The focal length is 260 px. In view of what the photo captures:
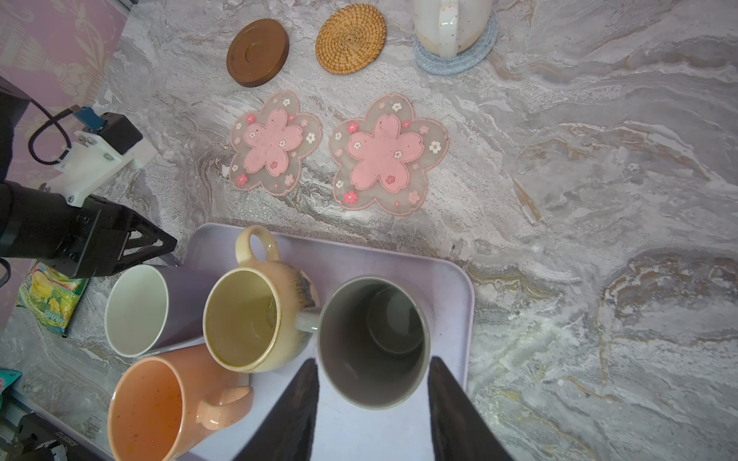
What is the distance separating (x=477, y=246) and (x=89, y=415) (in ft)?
1.887

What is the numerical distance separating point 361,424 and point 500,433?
0.136m

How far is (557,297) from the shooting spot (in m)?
0.252

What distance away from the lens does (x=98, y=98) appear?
51.9 centimetres

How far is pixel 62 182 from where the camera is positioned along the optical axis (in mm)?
239

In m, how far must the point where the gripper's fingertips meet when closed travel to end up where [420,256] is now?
0.193

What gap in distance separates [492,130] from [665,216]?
0.174 meters

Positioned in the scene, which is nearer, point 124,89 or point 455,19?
point 455,19

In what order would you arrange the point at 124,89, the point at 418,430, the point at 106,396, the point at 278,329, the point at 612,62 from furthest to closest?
the point at 124,89 > the point at 106,396 > the point at 612,62 > the point at 418,430 > the point at 278,329

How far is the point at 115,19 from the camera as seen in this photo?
58.4 cm

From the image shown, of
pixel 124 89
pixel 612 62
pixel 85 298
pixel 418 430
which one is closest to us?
pixel 418 430

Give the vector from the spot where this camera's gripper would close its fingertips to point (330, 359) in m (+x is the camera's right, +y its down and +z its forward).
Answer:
(-0.029, 0.043, 0.097)

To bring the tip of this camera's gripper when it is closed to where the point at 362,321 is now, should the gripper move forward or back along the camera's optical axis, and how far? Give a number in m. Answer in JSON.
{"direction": "forward", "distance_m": 0.177}

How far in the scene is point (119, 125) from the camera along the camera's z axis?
258mm

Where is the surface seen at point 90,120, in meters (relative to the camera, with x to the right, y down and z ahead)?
(-0.265, -0.092, 0.245)

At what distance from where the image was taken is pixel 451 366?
0.859 feet

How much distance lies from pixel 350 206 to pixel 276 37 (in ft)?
0.965

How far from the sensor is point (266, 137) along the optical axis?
0.384m

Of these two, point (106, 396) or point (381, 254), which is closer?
point (381, 254)

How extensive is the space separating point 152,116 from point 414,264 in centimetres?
52.3

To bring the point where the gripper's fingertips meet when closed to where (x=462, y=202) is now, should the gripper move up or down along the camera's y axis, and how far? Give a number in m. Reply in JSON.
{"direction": "up", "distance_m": 0.074}

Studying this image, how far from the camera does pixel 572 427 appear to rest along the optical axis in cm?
23.0

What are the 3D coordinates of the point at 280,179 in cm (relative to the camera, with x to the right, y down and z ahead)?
(-12.6, -5.8, 36.4)

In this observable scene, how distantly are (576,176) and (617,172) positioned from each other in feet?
0.117

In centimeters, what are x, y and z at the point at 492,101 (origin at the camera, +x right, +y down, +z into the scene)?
(14.4, -13.6, 30.8)

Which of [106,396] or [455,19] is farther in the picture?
[106,396]

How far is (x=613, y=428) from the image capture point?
22.3 cm
